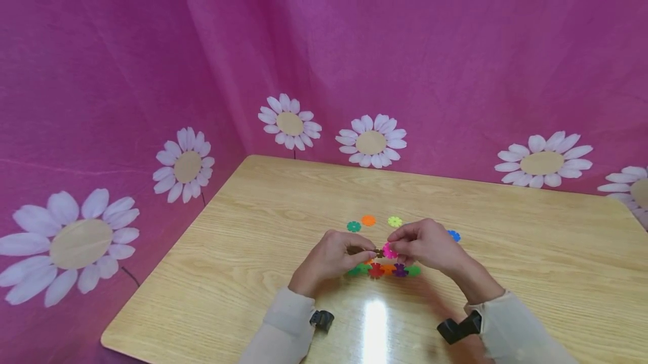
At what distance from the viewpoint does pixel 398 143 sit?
658mm

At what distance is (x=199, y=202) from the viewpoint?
618 millimetres

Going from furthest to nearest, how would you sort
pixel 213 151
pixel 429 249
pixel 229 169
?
pixel 229 169 → pixel 213 151 → pixel 429 249

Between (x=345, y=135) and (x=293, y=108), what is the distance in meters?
0.16

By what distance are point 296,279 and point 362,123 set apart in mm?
433

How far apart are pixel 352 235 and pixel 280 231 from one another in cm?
21.5

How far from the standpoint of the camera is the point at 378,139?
2.165ft

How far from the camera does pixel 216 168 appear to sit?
2.162 ft

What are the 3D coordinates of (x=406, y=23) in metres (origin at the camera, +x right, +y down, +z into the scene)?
(0.158, -0.324, 0.465)

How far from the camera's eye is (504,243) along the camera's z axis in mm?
532

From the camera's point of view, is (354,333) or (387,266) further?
(387,266)

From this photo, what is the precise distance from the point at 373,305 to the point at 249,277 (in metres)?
0.25

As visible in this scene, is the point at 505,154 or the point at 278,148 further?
the point at 278,148

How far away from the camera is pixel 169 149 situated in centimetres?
47.7

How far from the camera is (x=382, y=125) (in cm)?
63.3

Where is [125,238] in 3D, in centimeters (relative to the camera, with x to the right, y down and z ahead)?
(-32.4, 10.4, 42.3)

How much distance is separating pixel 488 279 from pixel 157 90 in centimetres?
58.5

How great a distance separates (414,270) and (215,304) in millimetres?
383

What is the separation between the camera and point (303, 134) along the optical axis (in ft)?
2.34

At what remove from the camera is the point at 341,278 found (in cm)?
49.3

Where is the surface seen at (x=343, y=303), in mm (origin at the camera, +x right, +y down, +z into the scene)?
(43, 246, 463)

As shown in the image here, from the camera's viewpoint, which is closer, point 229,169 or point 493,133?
point 493,133

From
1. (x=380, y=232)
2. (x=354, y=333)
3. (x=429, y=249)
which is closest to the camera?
(x=429, y=249)
